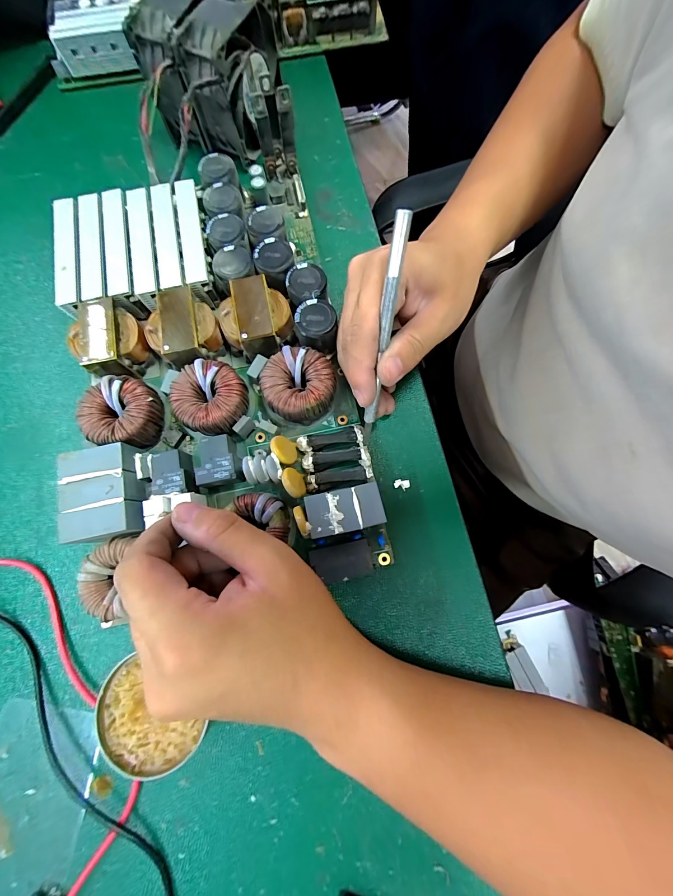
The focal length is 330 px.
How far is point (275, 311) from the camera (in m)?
0.224
